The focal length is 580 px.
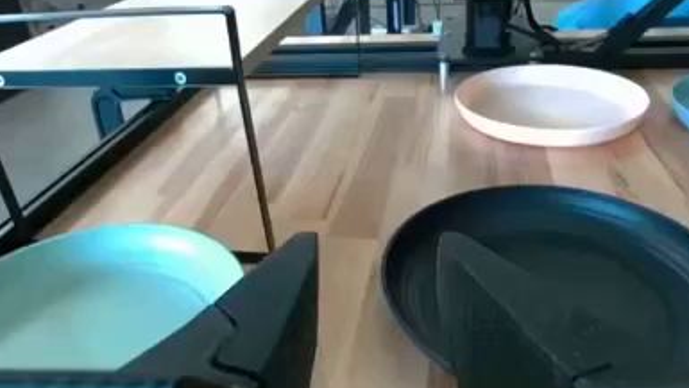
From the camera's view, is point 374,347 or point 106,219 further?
point 106,219

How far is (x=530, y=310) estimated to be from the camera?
0.247 ft

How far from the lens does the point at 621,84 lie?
590 mm

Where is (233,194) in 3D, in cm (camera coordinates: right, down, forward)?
(-9.7, -0.1, 50.5)

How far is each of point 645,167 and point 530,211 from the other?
13.8 centimetres

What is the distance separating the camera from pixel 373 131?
1.959 ft

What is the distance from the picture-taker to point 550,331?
0.070m

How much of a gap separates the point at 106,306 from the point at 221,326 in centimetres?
35.1

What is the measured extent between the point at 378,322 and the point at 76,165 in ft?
1.143

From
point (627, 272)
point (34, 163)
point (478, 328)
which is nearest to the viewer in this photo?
point (478, 328)

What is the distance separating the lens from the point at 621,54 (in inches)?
27.45

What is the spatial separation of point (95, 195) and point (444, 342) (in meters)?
0.354

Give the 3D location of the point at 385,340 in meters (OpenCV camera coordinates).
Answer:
(0.023, 0.084, 0.339)

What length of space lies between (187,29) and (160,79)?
0.094m

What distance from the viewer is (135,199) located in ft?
1.673

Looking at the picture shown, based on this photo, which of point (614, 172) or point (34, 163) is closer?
point (614, 172)

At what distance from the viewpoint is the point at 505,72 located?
0.660 m

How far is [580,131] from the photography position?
0.514 metres

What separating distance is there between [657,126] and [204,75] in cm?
43.4

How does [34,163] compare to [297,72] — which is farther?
[34,163]

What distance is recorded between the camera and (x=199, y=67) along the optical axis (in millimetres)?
336

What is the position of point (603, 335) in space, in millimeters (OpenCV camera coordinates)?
(30, 16, 69)

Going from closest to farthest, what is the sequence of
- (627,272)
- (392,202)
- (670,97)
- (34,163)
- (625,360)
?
(625,360), (627,272), (392,202), (670,97), (34,163)
